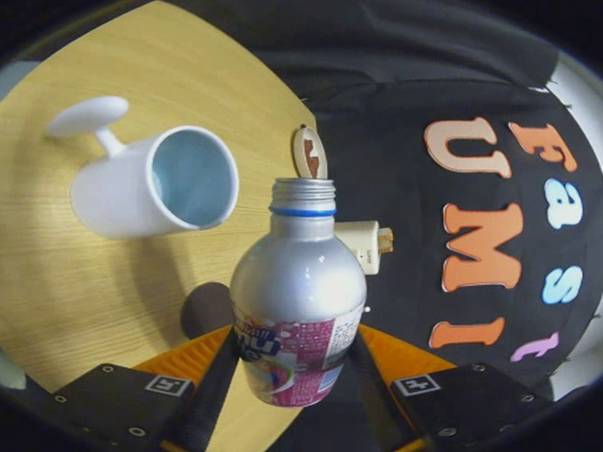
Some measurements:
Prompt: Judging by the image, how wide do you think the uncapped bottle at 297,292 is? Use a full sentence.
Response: The uncapped bottle at 297,292 measures 6 cm across.

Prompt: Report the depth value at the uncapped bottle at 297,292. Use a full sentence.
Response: The uncapped bottle at 297,292 is at a depth of 9 cm.

